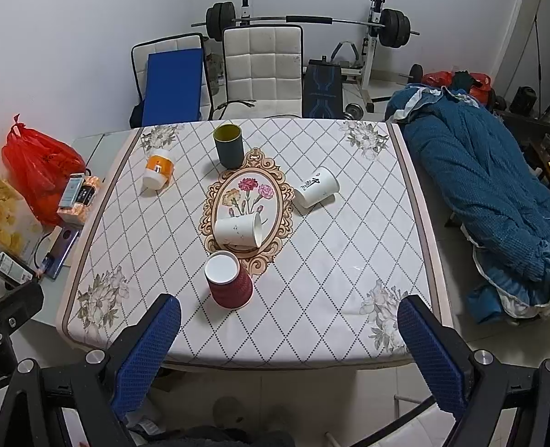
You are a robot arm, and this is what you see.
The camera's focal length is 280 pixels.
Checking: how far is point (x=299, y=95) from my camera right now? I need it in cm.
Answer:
Roughly 140.3 cm.
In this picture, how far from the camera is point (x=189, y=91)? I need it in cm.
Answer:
Roughly 121.8 cm.
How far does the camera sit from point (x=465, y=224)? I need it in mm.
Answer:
Roughly 1140 mm.
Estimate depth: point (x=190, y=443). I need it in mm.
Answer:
Roughly 318 mm.
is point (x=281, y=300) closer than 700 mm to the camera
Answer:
Yes.
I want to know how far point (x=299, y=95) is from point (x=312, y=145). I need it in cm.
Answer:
Roughly 77.2 cm.
